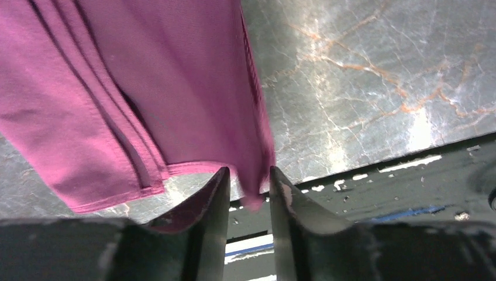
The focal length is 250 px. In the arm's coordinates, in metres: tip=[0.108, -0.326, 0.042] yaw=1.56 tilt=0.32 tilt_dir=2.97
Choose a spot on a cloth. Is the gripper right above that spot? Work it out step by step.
Cloth: at (133, 105)
Spot straight below the gripper: (247, 154)
Offset right in the image ≈ -0.068 m
Offset up in the image ≈ 0.032 m
Image right, in the arm's axes = (cos(yaw), sin(yaw)) = (cos(1.56), sin(1.56)) = (0.011, 1.000)
Image up, in the arm's axes = (-sin(yaw), cos(yaw)) = (-1.000, 0.011)
Move = offset right · image right + offset up · image up = -0.068 · (0.011, 1.000) + 0.032 · (-1.000, 0.011) = (-0.033, -0.068) m
Goal = tip + move = (0.108, -0.326) + (-0.033, -0.068) = (0.075, -0.394) m
Distance to move = √((-0.033)² + (-0.068)²) = 0.076 m
Lined up (within 0.02 m)? 0.076 ≥ 0.02, so no
